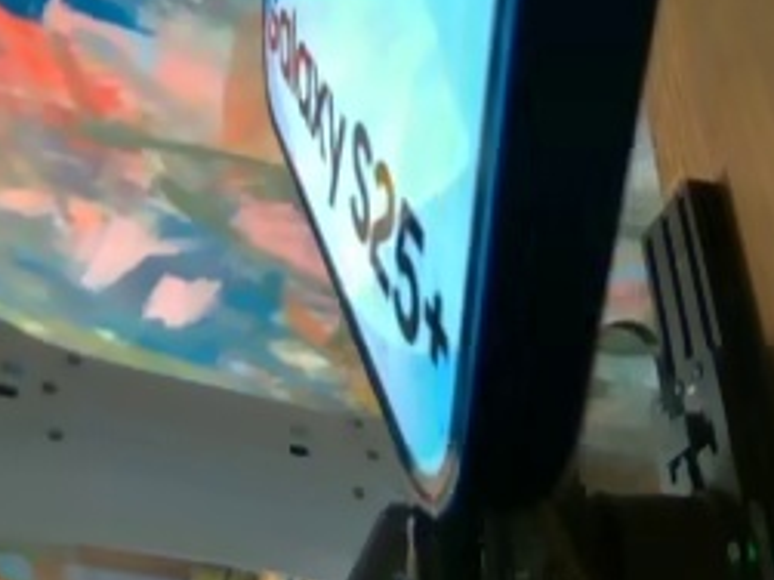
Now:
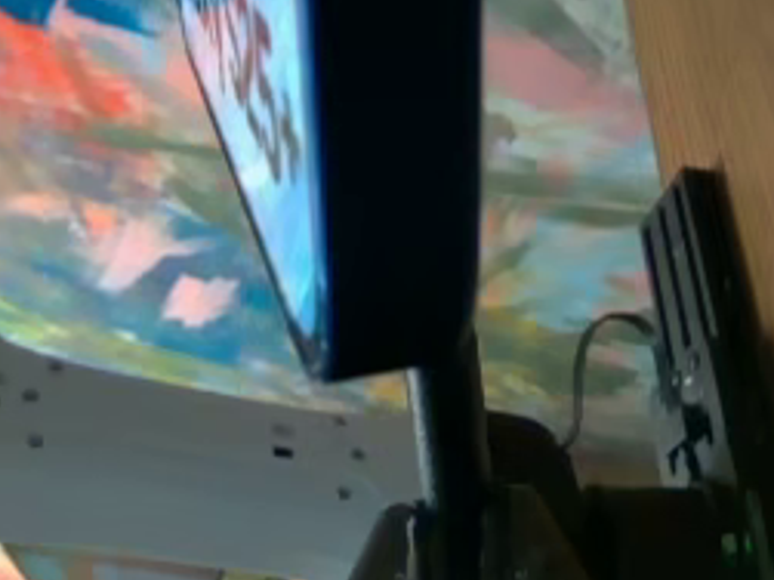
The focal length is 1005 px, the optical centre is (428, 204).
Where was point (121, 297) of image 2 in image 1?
[102, 295]
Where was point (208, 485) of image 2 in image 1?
[224, 482]
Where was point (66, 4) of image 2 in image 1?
out of view
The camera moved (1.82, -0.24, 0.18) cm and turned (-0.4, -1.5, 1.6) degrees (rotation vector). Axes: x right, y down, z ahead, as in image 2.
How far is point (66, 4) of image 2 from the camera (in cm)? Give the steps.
In image 1: out of view, so can't triangulate
Depth ≈ 94.4 cm
